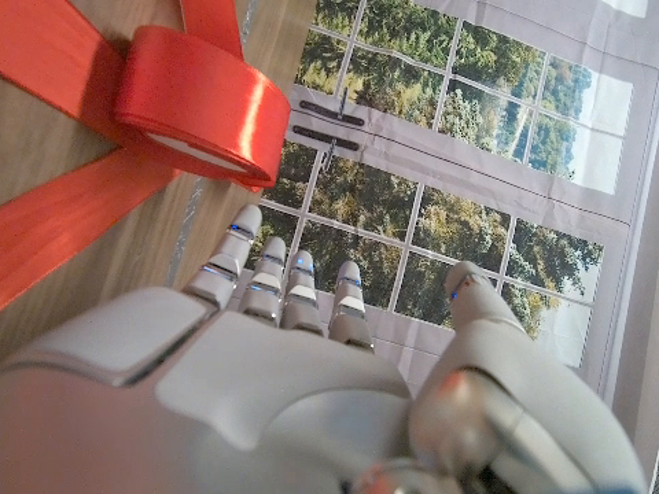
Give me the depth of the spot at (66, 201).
15.9 centimetres
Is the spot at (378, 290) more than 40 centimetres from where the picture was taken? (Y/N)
Y
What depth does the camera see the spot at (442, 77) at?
59.7 centimetres
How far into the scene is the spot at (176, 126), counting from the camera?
15.2 centimetres
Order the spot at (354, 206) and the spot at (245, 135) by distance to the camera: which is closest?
the spot at (245, 135)
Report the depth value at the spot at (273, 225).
56.0 centimetres
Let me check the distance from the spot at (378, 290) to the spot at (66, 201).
45.8 centimetres
